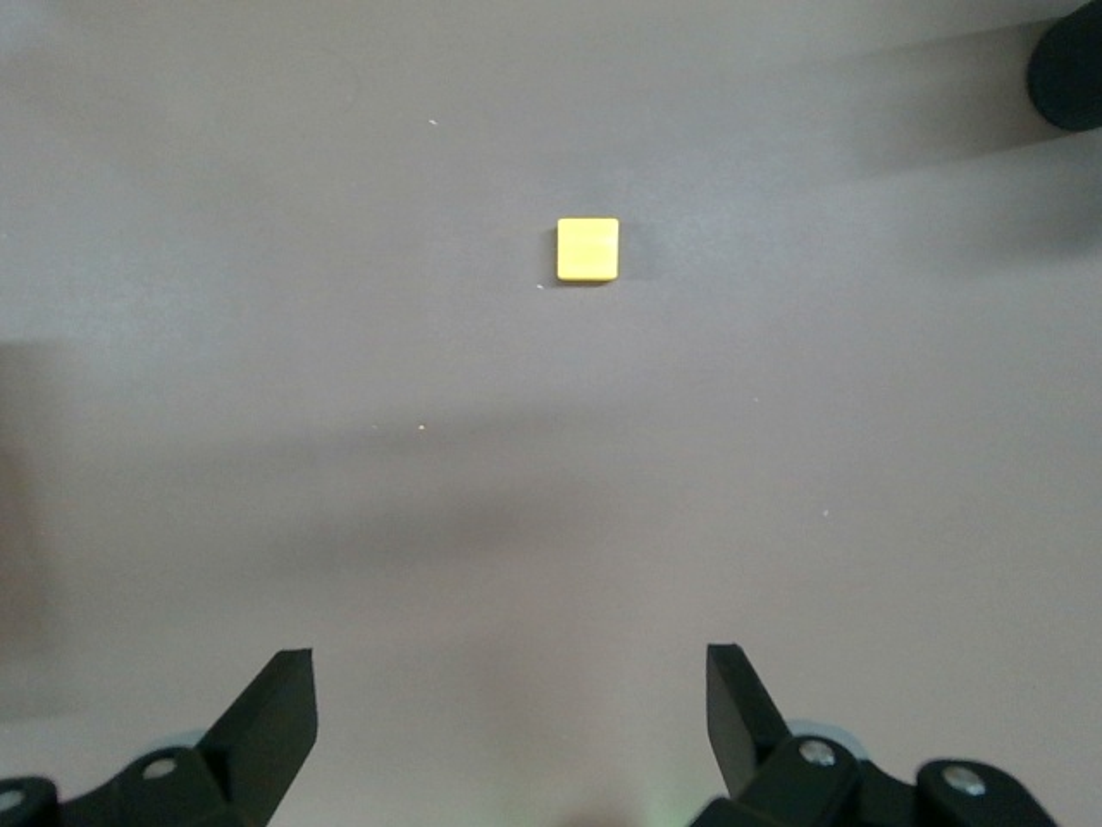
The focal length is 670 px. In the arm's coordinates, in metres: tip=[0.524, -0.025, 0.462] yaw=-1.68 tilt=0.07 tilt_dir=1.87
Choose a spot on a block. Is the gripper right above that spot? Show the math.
Block: pixel (588, 242)
Going straight down, the gripper lands at: (570, 408)
Offset right in the image ≈ 0.017 m
Offset up in the image ≈ 0.147 m
Image right, in the arm's axes = (cos(yaw), sin(yaw)) = (cos(-1.68), sin(-1.68)) = (-0.109, -0.994)
Image up, in the arm's axes = (-sin(yaw), cos(yaw)) = (0.994, -0.109)
Move = offset right × image right + offset up × image up = 0.017 × (-0.109, -0.994) + 0.147 × (0.994, -0.109) = (0.144, -0.033) m
New position = tip + move = (0.524, -0.025) + (0.144, -0.033) = (0.668, -0.058) m
Distance to move = √(0.144² + (-0.033)²) = 0.148 m
Lined up (within 0.02 m)? 0.148 ≥ 0.02, so no
